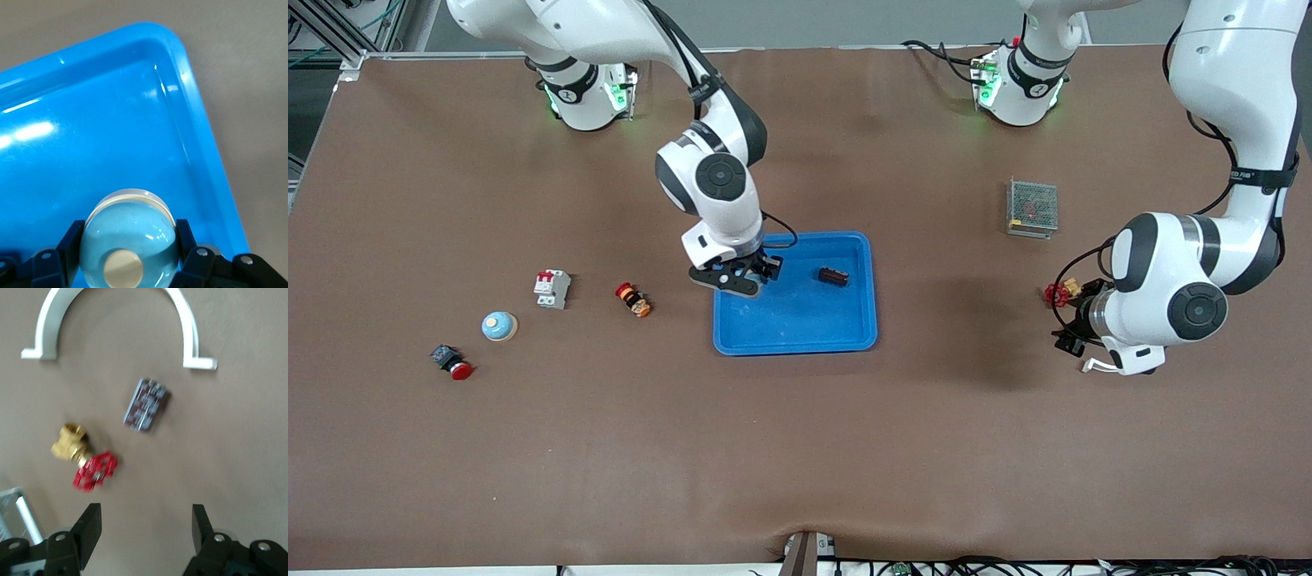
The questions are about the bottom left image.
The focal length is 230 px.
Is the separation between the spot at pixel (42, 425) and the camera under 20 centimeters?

no

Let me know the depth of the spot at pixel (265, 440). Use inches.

8.4 inches

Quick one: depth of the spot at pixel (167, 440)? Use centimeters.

24.6 centimeters

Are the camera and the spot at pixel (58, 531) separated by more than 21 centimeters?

yes

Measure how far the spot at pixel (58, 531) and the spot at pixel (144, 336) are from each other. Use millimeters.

278 millimeters

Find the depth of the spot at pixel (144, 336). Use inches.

9.1 inches

